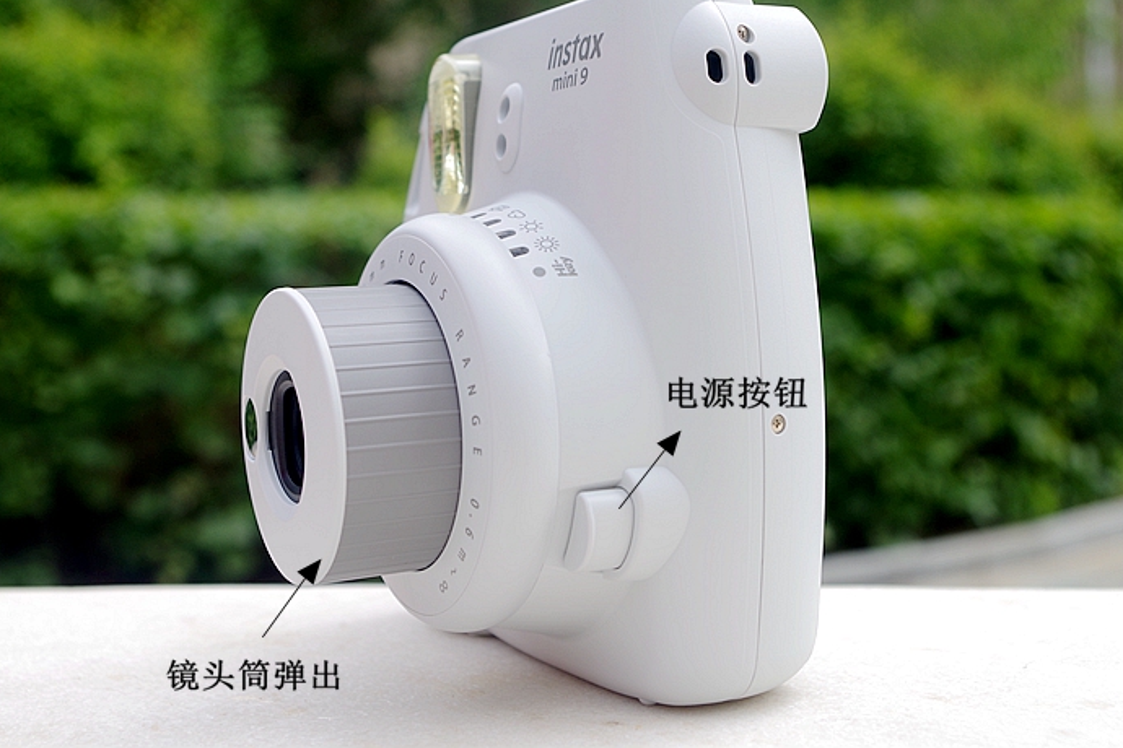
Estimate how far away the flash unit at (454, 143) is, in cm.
29.7
